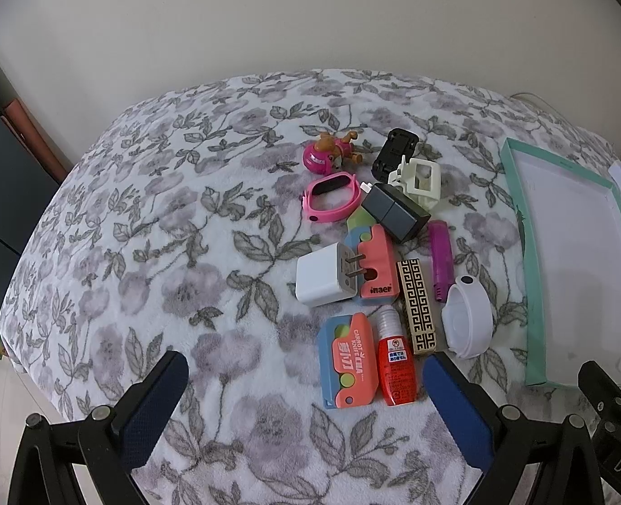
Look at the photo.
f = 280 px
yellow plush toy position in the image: yellow plush toy not found
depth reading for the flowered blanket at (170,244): 293 mm
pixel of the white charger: (324,276)
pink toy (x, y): (328,156)
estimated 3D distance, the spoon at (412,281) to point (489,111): not in frame
